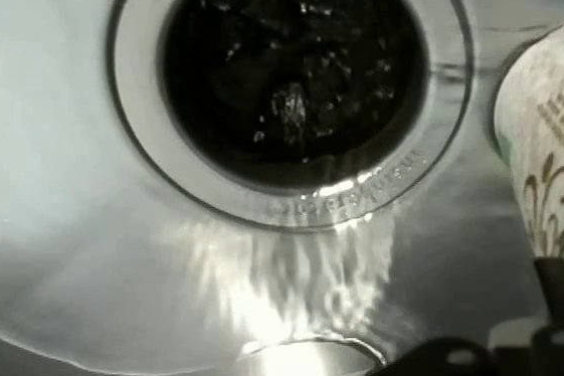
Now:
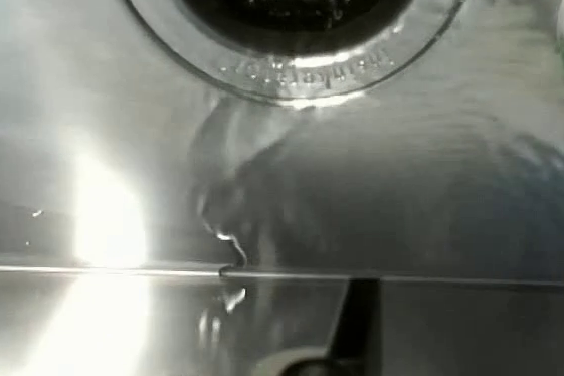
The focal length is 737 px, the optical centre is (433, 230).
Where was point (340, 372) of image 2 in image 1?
on the gripper
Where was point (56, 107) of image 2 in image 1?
[144, 285]
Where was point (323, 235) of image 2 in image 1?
[410, 330]
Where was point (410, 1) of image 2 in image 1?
[421, 102]
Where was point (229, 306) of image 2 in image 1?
out of view
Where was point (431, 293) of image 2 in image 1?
hidden
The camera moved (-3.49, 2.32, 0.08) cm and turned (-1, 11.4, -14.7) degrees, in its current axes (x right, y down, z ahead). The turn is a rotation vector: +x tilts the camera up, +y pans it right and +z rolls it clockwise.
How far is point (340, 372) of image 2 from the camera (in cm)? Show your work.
Match in image 1: it moves with the camera, so can't triangulate
Estimated depth ≈ 11.8 cm
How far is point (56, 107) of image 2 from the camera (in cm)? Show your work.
Match in image 1: (144, 285)
Lens distortion: small
Without the rotation = (144, 285) rotated by (1, -11.4, 14.7) degrees = (-44, 174)
Disparity in x = -44 - 56 = -100 px
Pixels from centre = -44 - 433 = -477 px
Depth = (focal length × move right - pixels from centre × move ahead) / disparity = (737 × (-3.49) - (-477) × 0.08) / (-100) = (-2572.13 - (-38.16)) / (-100) = -2533.97 / (-100) = 25.3 cm
